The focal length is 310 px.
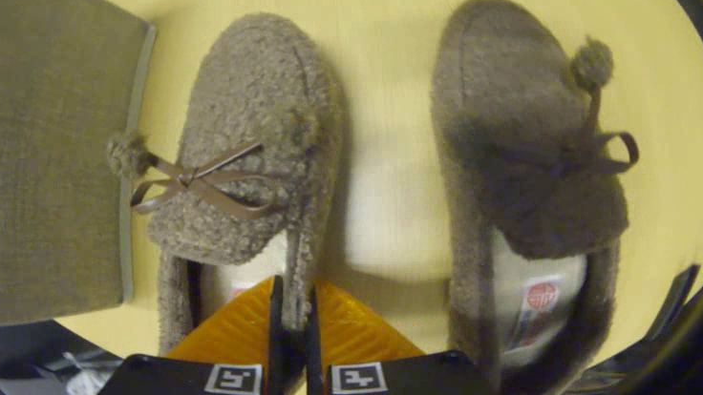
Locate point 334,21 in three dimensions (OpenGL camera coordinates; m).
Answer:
(-0.007, 0.135, -0.180)

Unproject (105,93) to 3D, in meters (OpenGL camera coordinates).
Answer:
(-0.176, 0.084, -0.163)

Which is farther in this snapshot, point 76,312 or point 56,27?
point 76,312

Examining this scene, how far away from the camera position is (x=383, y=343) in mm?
94

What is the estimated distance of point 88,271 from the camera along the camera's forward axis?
6.03 inches

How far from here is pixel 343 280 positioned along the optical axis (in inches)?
6.77

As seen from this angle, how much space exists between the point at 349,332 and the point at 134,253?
0.181 meters

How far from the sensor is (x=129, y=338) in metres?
0.180

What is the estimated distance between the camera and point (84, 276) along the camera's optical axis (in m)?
0.149

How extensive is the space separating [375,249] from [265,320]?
0.265ft

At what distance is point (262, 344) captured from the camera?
0.292 feet

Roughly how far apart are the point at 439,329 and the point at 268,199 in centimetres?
13.3

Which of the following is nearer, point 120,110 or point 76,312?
point 76,312

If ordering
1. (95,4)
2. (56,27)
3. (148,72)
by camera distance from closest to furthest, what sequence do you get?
(56,27) < (95,4) < (148,72)

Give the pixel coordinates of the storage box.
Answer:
(28, 141)

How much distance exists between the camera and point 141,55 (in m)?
0.194

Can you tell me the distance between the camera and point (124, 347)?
0.180 meters

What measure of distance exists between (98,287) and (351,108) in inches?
8.91
